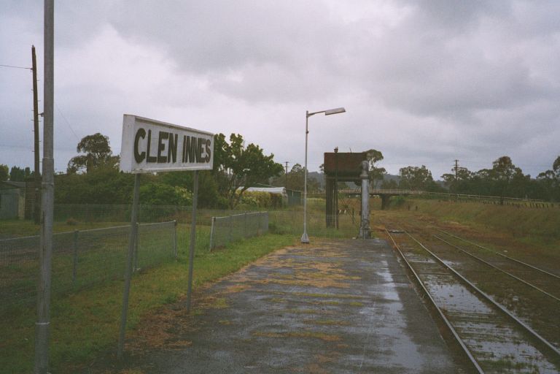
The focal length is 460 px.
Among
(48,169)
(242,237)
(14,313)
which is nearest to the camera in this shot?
(48,169)

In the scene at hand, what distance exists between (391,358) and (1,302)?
20.5 feet

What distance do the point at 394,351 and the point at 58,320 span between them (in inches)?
220

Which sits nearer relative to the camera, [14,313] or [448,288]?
[14,313]

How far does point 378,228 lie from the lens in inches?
1519

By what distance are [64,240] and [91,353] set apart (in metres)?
3.77

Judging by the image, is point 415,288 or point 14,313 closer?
point 14,313

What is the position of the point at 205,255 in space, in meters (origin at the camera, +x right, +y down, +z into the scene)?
(-2.71, 2.49, 16.70)

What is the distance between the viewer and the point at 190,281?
28.6ft

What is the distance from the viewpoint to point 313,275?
1377cm

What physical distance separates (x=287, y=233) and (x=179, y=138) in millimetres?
22349

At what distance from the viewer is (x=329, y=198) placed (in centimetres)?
3497

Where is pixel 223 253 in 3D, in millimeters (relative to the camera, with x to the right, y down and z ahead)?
(-2190, 2558, 17703)

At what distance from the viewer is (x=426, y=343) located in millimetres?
7211

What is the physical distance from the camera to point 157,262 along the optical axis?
13.9 m

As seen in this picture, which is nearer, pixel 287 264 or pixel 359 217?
pixel 287 264

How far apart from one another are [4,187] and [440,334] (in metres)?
38.6

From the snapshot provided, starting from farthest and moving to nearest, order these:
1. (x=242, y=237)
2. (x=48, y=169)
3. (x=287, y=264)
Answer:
1. (x=242, y=237)
2. (x=287, y=264)
3. (x=48, y=169)

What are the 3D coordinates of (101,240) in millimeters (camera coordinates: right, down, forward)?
(-4135, 1243, 10594)

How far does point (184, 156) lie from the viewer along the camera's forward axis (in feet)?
23.7

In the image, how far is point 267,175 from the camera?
1721 inches

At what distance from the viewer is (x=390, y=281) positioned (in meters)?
13.1

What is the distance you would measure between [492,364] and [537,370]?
1.79 ft
